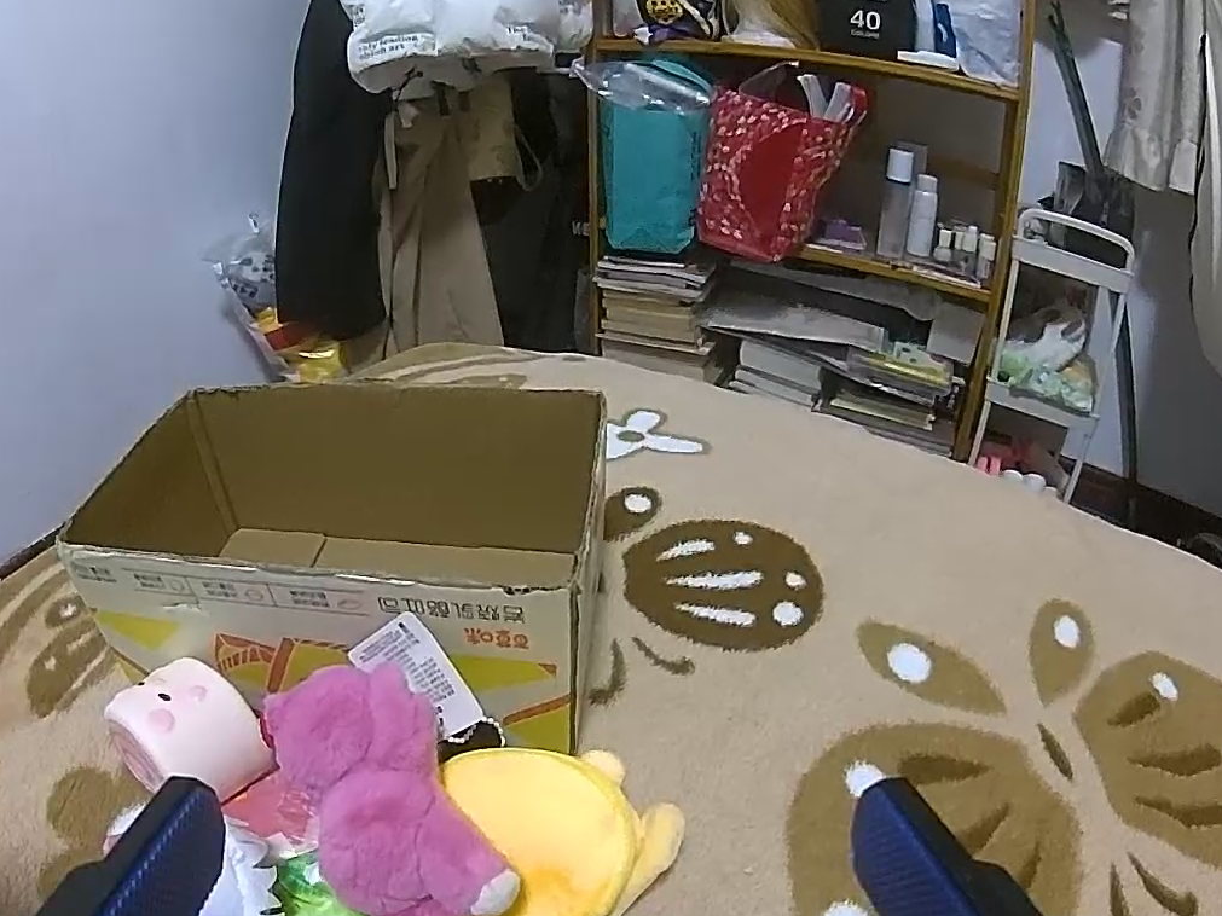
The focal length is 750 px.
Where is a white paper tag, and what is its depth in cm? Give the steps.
Pixel: (403, 642)
Edge pixels: (378, 630), (454, 736)
Size in the image = √((454 - 378)² + (736 - 630)²) = 130 px
Physical size ≈ 5.1 cm
Depth = focal length · physical size / size in the image = 750 · 5.1 / 130 = 29.4 cm
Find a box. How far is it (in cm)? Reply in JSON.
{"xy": [261, 527], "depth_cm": 46.4}
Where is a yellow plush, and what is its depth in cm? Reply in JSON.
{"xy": [556, 816], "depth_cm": 25.8}
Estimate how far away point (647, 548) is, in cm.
44.6
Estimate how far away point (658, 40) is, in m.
0.94
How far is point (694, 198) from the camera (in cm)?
103.5
